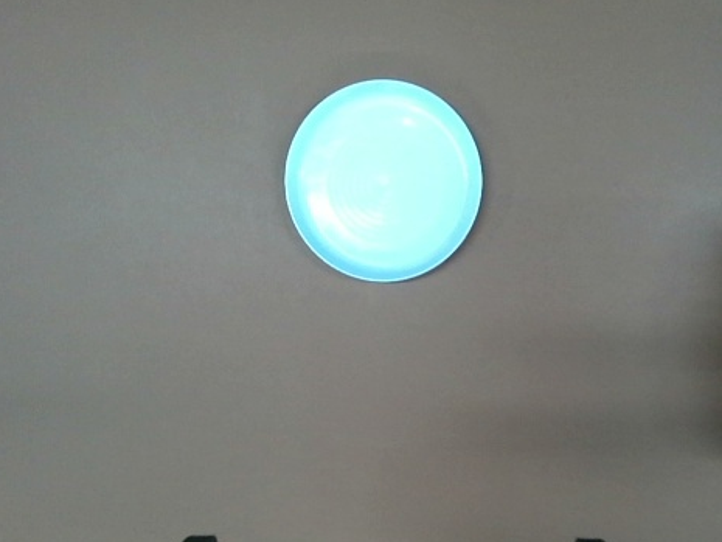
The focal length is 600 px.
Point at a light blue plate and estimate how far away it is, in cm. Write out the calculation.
Pixel: (384, 179)
Edge pixels: (384, 79), (384, 281)
Apparent span = 281 − 79 = 202 px
Actual span ≈ 18.5 cm
Depth = focal length × actual span / apparent span = 600 × 18.5 / 202 = 55.0 cm
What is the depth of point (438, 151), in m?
0.565
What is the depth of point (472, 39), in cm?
56.1
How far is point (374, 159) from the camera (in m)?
0.568
